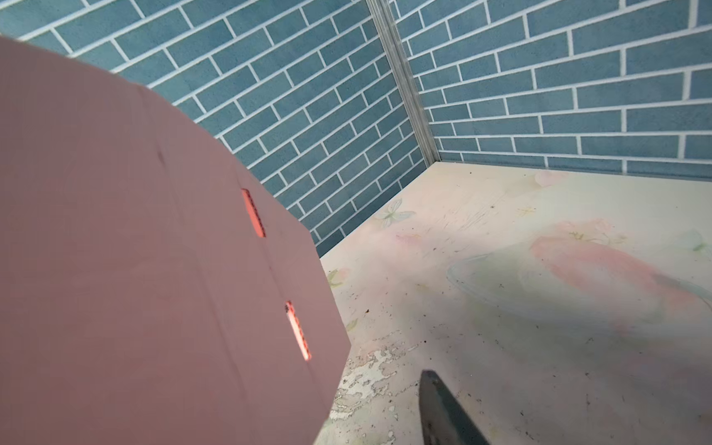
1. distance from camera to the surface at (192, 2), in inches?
The camera is 20 in from the surface at (192, 2).
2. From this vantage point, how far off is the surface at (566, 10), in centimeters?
42 cm.
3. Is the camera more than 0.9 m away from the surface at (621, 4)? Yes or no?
no
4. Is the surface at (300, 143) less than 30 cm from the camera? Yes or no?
no
